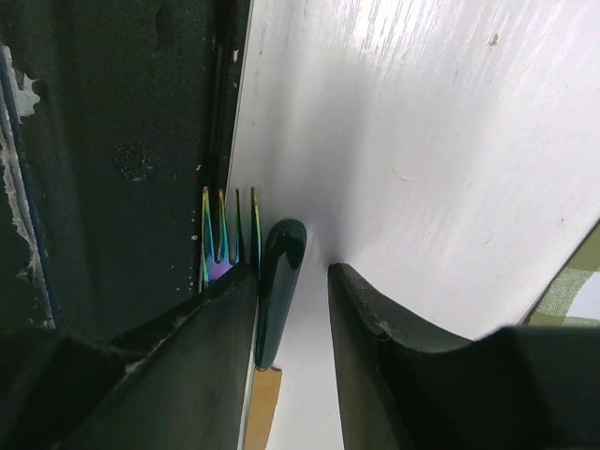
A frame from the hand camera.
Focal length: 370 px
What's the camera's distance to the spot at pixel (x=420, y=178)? 0.13 m.
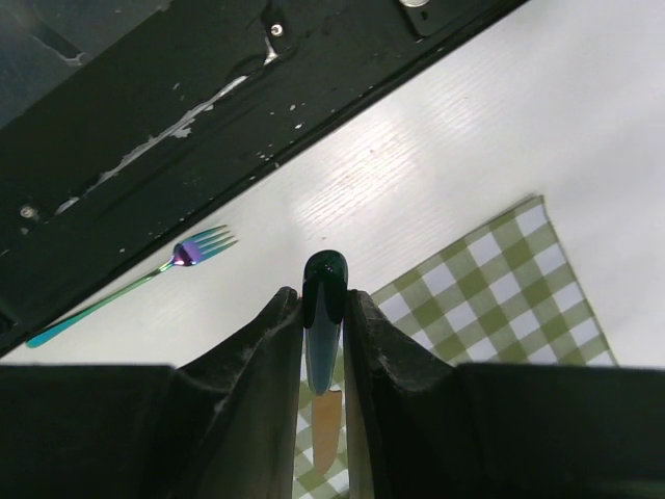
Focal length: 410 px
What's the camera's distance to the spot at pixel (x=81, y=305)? 0.35 m.
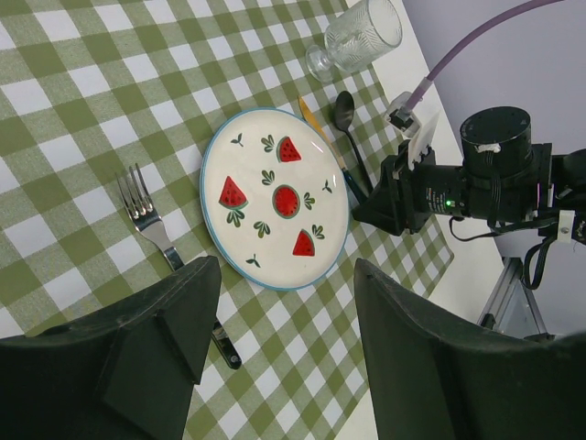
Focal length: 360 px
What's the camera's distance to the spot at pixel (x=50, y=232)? 0.27 m.
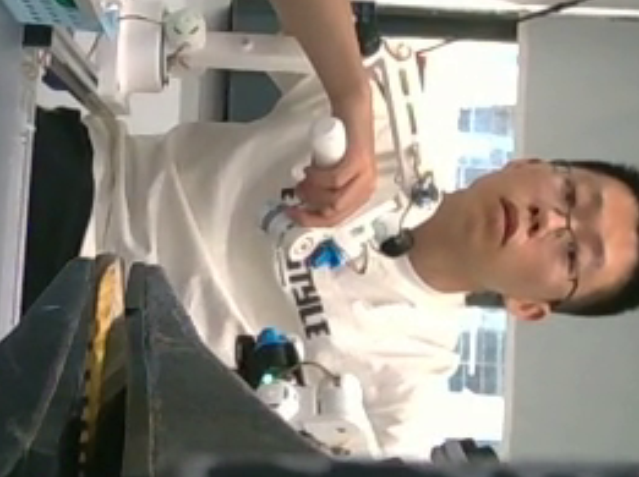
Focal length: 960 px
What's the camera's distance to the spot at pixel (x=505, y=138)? 2.57 m.
